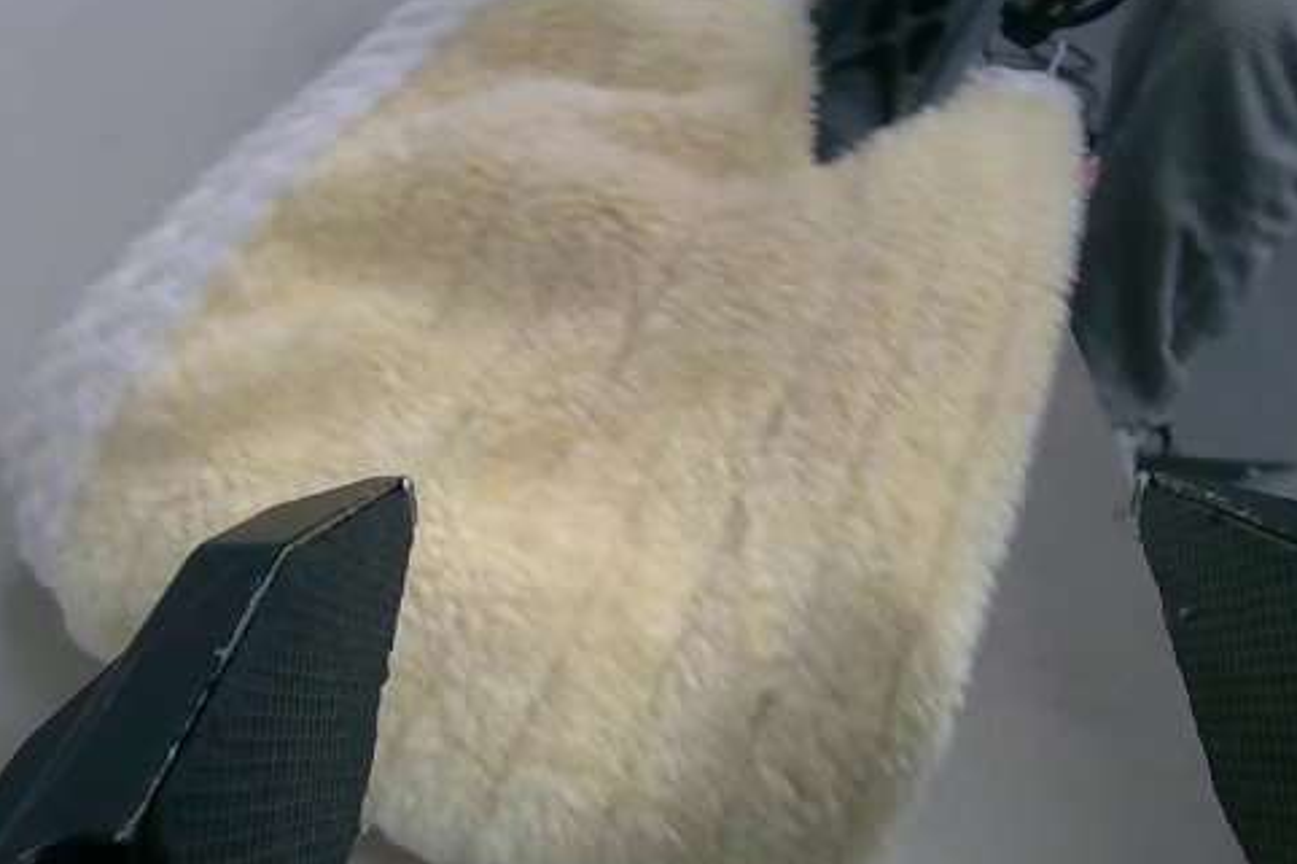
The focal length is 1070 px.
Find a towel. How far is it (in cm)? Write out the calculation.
Location: (700, 386)
Edge pixels: (203, 177), (987, 606)
Size in pixels = √((987 - 203)² + (606 - 177)²) = 894 px
Physical size ≈ 11.2 cm
Distance = focal length × physical size / size in pixels = 1070 × 11.2 / 894 = 13.4 cm
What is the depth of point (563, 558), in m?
0.12
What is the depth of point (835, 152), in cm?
16.4
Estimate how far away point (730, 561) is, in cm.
12.5
